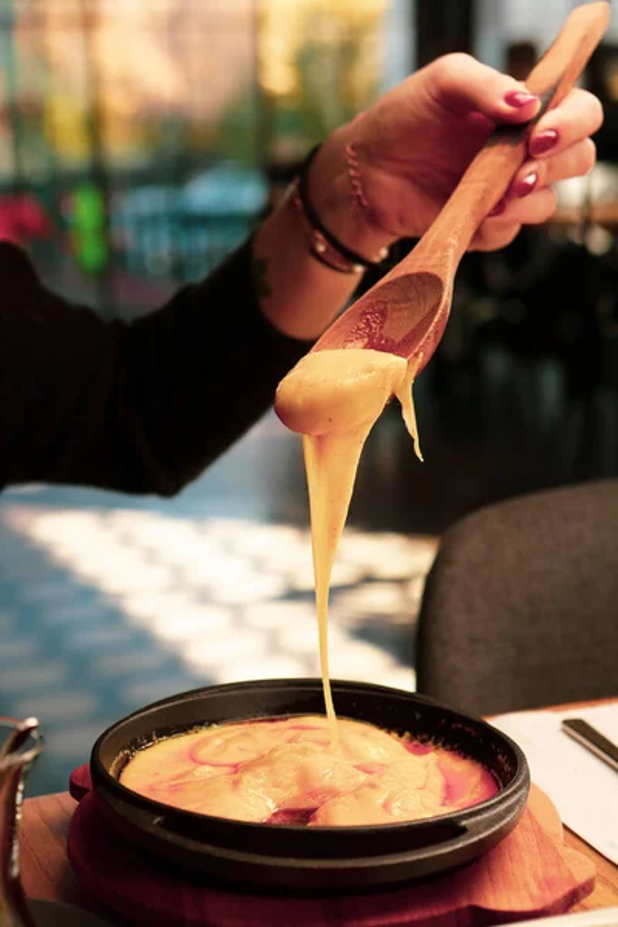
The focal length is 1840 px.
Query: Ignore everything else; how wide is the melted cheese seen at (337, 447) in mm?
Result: Roughly 60 mm.
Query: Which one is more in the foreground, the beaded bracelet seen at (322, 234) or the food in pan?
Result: The food in pan is in front.
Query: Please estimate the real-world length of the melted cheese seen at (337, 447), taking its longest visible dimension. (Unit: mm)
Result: My estimate is 163 mm.
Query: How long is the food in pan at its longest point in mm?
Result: About 144 mm, I think.
